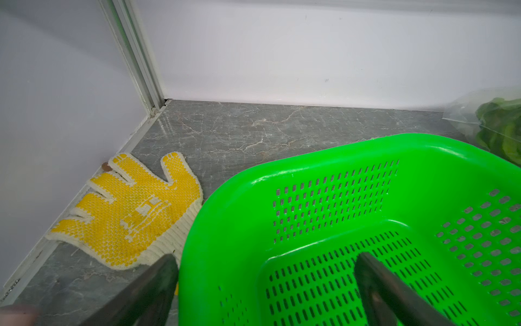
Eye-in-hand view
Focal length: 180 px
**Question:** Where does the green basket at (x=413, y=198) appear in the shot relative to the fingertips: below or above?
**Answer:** above

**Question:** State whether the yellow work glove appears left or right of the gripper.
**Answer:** left

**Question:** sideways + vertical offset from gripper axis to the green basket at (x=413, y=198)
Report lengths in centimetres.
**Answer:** right 16.9 centimetres, down 4.0 centimetres

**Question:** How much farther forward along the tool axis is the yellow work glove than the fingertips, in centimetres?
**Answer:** roughly 9.5 centimetres

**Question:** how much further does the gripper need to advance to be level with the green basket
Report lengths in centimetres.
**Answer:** roughly 10.2 centimetres

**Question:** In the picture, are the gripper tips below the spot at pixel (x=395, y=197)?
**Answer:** yes

